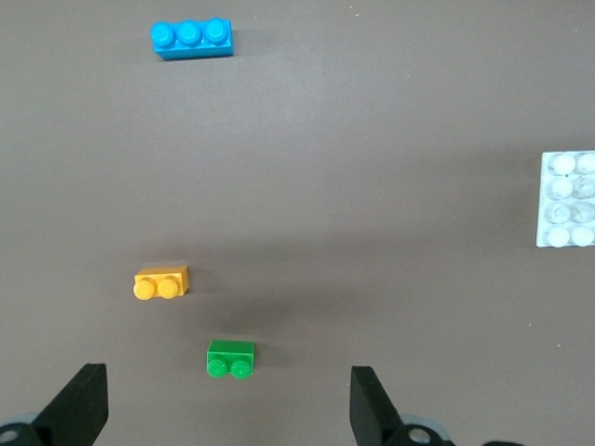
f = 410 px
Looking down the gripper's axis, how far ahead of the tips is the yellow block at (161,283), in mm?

361 millimetres

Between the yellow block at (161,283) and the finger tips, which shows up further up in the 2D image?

the yellow block at (161,283)

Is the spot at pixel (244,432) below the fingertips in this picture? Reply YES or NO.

YES

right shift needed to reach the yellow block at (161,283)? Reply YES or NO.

NO

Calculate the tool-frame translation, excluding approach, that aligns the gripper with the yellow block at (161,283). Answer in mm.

112 millimetres to the left and 52 millimetres down

